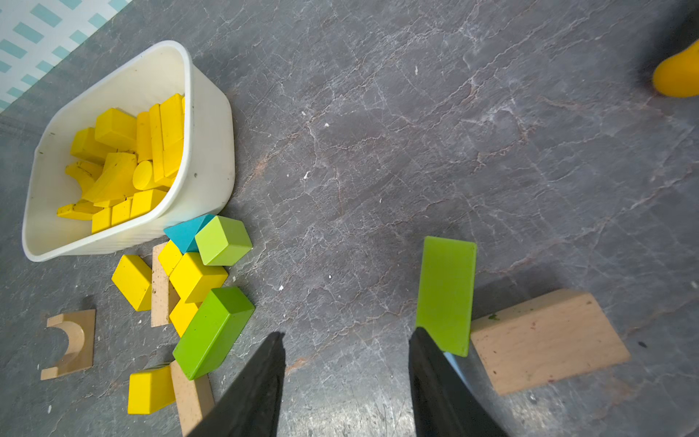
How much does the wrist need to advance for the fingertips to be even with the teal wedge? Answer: Close to 12.8 cm.
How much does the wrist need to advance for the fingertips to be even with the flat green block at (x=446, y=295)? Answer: Close to 4.4 cm.
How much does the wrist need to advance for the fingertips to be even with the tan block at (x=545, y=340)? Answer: Close to 2.0 cm.
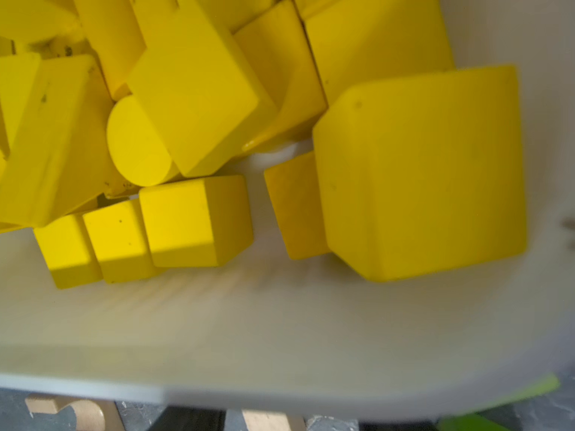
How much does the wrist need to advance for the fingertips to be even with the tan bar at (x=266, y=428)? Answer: Close to 0.6 cm.
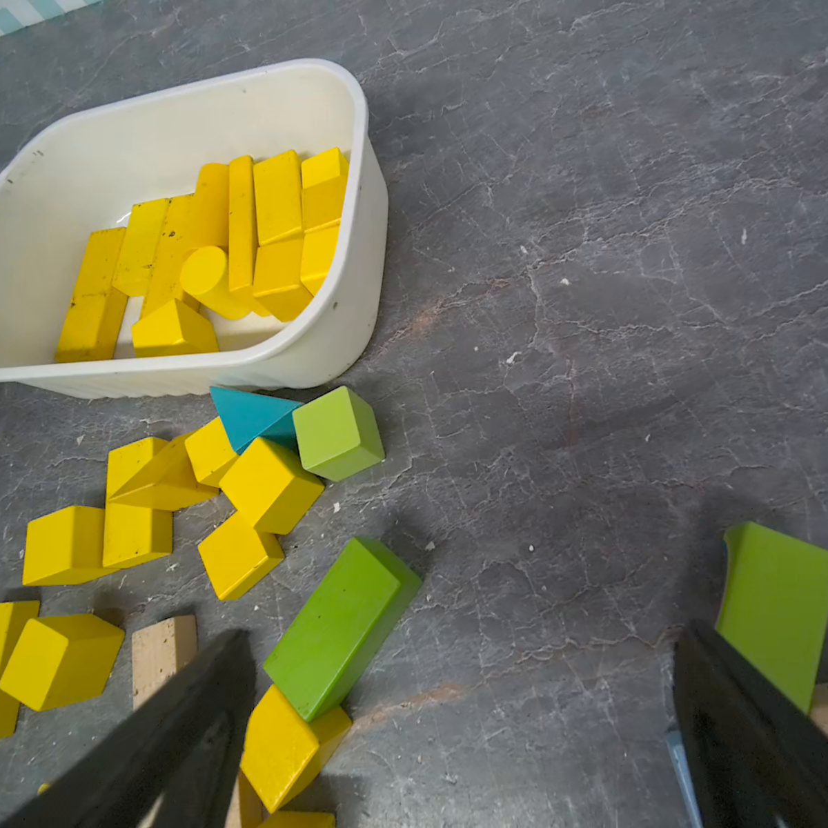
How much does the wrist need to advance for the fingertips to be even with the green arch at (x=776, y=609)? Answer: Close to 4.7 cm.
